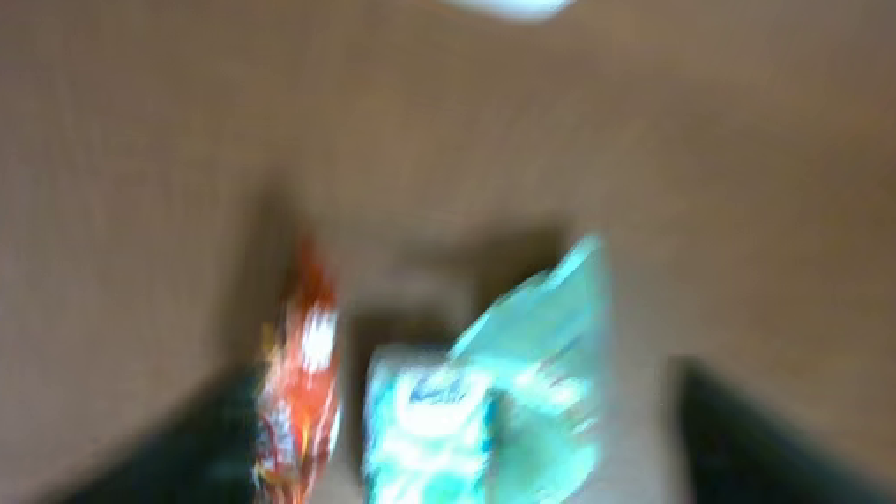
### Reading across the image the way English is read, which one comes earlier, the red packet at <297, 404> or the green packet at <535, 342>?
the red packet

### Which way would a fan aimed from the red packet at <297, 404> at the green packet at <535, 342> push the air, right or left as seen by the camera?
right

